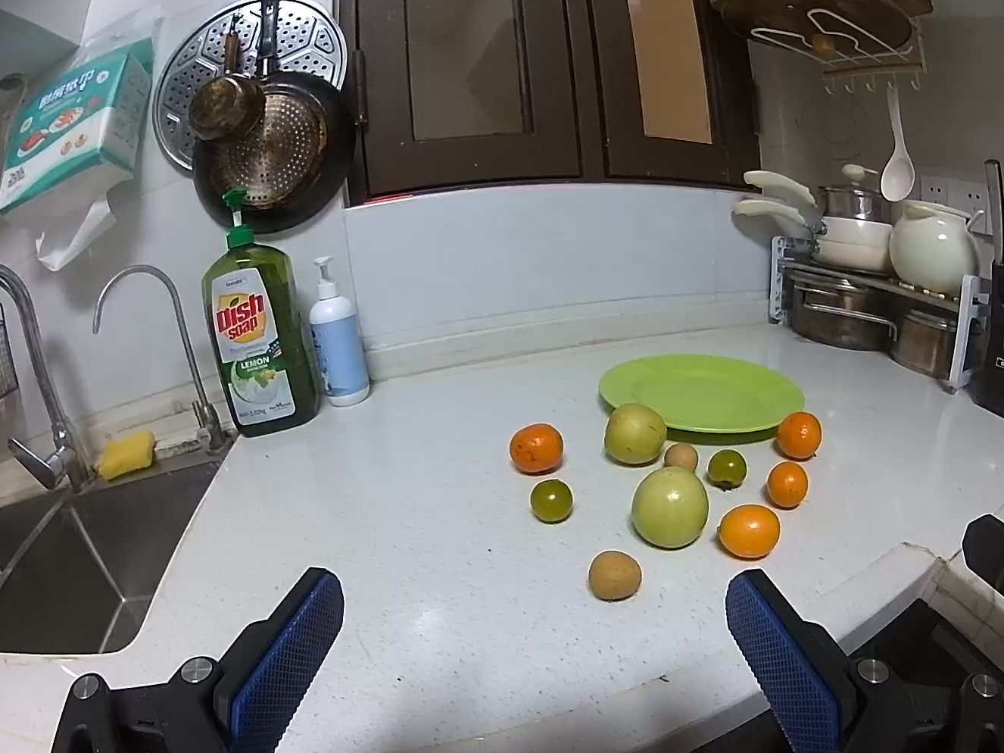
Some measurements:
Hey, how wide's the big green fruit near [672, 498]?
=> 47 mm
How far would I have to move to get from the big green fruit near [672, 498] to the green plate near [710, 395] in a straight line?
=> 258 mm
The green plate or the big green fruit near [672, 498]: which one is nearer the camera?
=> the big green fruit
